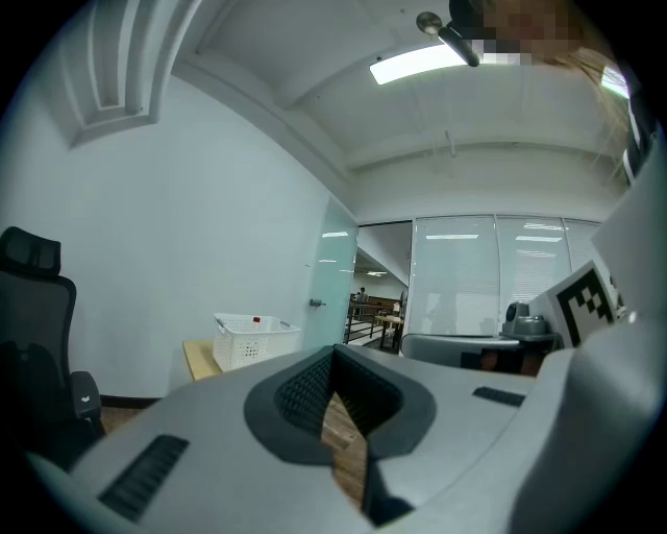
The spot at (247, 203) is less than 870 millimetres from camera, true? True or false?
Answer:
false
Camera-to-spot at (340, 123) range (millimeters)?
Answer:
Looks like 1776 millimetres.
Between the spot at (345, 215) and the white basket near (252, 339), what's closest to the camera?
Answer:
The white basket near (252, 339) is closer to the camera.
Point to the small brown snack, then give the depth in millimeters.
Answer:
I can't answer that: there isn't a small brown snack in the photo.
